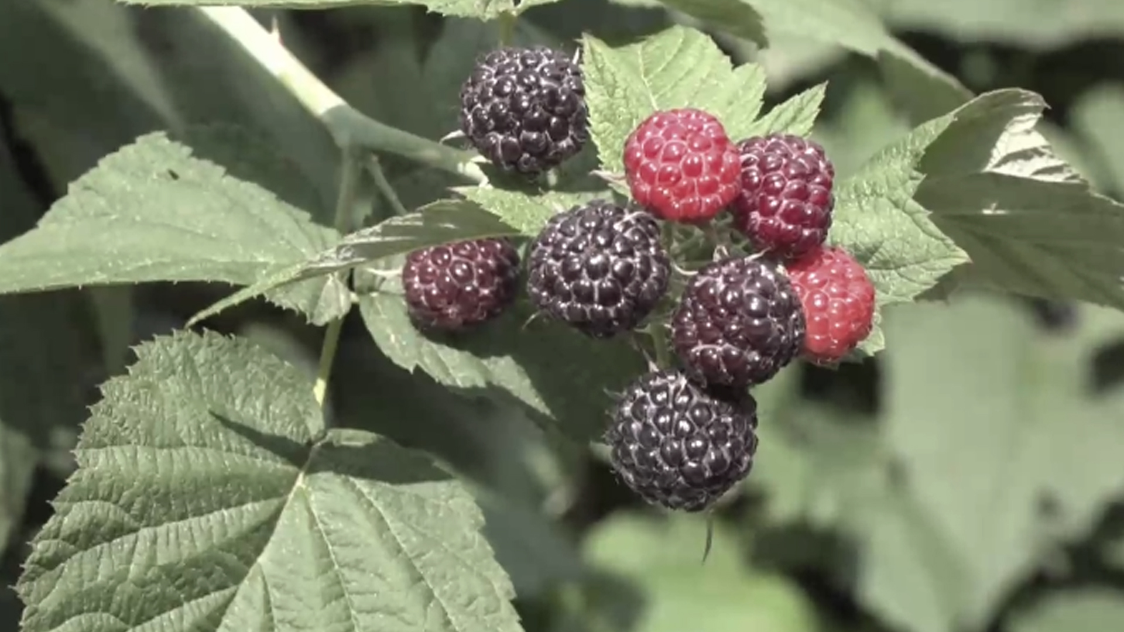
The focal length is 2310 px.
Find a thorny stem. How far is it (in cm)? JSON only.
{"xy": [329, 101], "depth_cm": 22.6}
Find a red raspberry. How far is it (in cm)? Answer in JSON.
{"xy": [785, 195], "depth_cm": 19.2}
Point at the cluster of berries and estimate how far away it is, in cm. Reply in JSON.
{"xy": [638, 268], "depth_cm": 19.2}
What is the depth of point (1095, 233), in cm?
21.7
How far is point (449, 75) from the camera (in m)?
0.248
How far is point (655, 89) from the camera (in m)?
0.210
